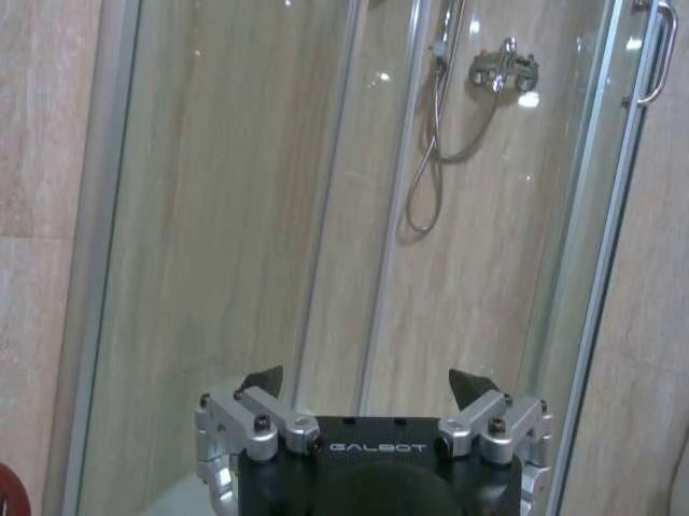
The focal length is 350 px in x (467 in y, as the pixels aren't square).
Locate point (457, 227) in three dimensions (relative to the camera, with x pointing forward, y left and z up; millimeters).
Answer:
(1143, -356, 89)

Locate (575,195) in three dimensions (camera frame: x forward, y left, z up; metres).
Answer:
(0.917, -0.600, 0.136)

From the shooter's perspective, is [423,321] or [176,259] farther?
[423,321]

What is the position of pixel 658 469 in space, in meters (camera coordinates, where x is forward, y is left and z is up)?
(0.968, -0.862, -0.428)

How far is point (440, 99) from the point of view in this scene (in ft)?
3.844

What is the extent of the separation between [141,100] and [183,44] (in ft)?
0.400

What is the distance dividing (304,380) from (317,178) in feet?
1.796

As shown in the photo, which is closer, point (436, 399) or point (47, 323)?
point (47, 323)

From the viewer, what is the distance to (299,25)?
3.293ft

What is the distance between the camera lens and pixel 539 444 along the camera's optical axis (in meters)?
0.148

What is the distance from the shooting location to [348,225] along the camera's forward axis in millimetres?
1243

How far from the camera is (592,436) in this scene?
1.015 m

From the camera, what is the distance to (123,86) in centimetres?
54.4

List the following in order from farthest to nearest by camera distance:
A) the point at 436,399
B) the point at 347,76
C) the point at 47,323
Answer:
the point at 347,76
the point at 436,399
the point at 47,323

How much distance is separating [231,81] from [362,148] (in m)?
0.655

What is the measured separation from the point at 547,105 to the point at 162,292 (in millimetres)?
1140

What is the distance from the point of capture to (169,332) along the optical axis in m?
0.589

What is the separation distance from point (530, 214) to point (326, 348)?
0.748m

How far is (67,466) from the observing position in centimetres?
55.7

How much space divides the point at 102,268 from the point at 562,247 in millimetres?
1061

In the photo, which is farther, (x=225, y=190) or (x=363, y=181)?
(x=363, y=181)

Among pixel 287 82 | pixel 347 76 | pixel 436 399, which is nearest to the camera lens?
pixel 287 82

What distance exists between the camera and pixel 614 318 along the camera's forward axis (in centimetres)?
100.9
